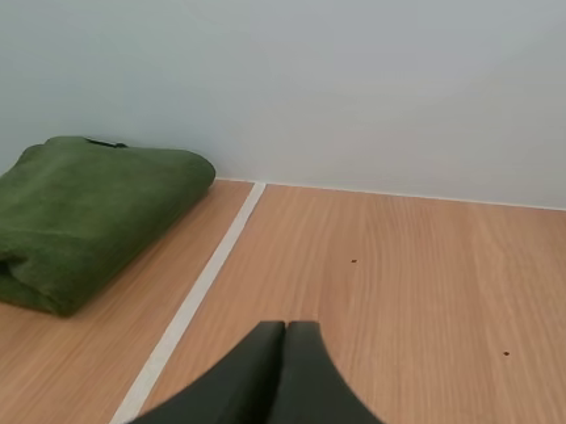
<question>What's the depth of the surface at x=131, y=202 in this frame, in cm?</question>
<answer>40.7</answer>
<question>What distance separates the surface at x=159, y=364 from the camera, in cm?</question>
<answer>31.1</answer>
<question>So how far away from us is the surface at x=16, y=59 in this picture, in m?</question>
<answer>0.506</answer>
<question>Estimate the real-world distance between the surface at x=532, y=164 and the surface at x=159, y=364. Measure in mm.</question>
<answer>349</answer>
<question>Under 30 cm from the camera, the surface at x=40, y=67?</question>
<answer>no</answer>
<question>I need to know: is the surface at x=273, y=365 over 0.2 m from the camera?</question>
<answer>no</answer>
